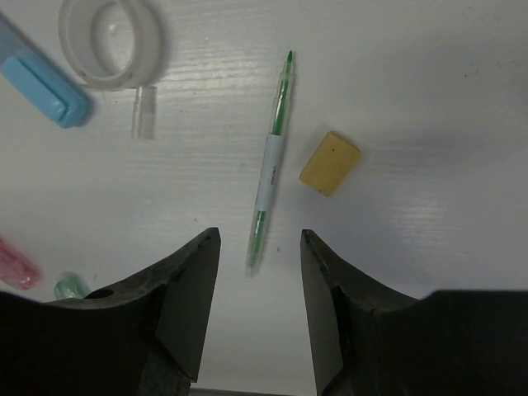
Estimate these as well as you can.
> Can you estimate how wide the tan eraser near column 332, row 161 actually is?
2.2 centimeters
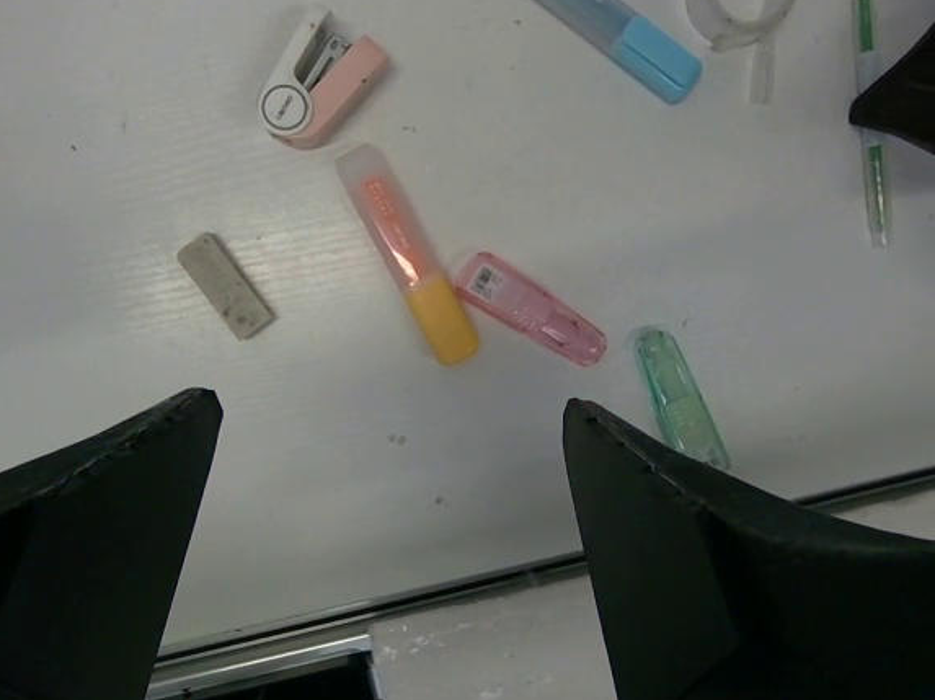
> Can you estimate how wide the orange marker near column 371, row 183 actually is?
2.3 centimeters
